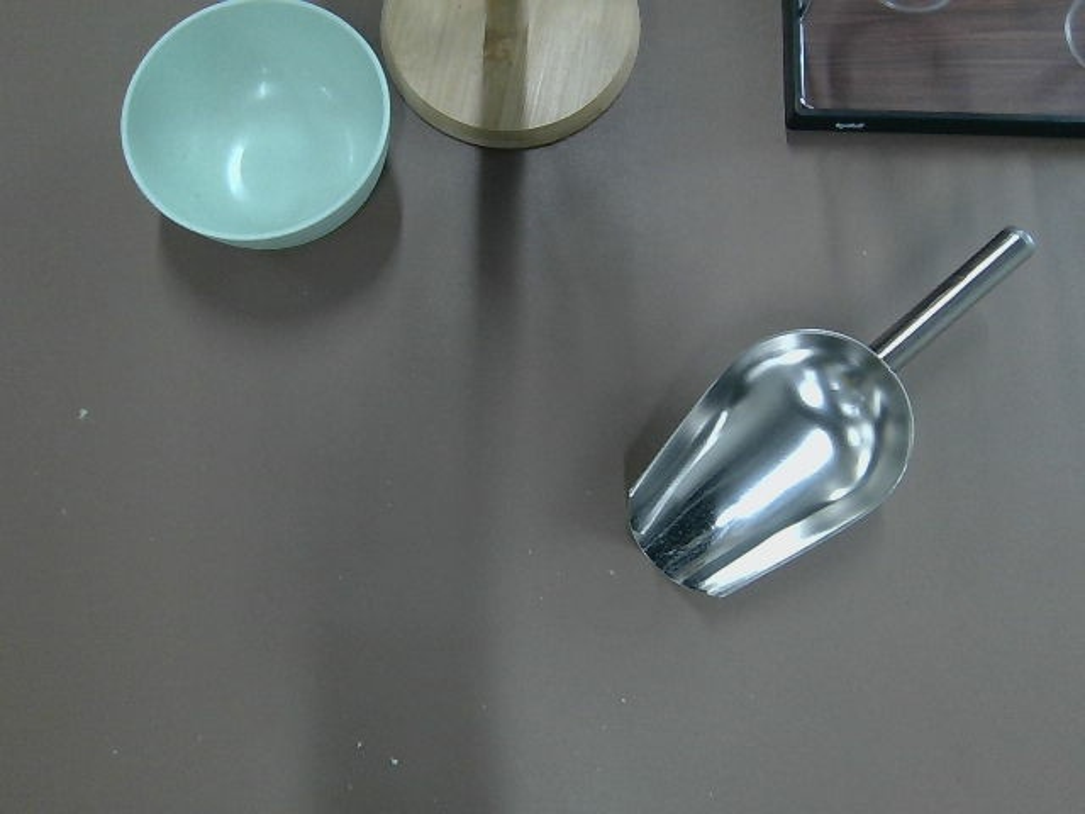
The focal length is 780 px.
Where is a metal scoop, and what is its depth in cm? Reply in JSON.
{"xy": [792, 448], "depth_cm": 39.5}
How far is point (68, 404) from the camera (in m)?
0.42
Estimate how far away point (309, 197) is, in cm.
44.0
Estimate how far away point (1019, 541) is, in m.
0.41
